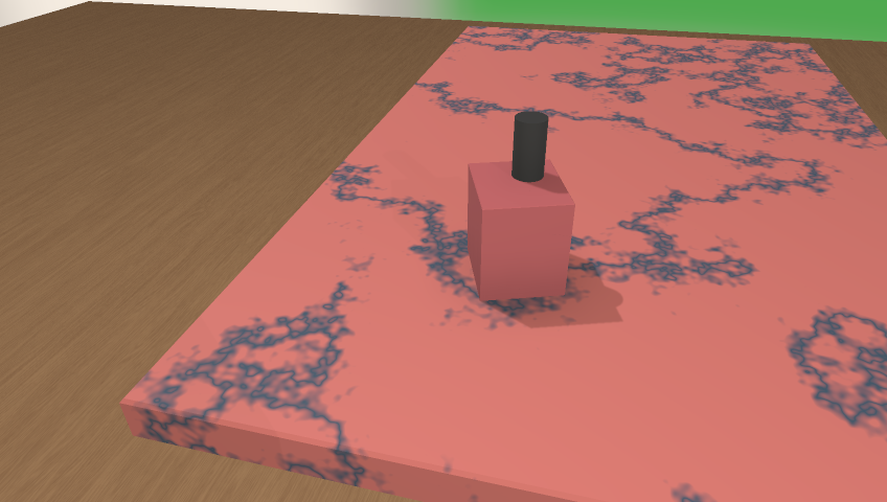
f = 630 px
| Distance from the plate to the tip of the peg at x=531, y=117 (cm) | 4 |
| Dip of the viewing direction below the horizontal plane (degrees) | 33 |
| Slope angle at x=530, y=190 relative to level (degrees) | 0 |
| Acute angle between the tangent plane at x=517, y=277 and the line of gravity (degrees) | 0 |
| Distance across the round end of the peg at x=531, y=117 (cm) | 2 |
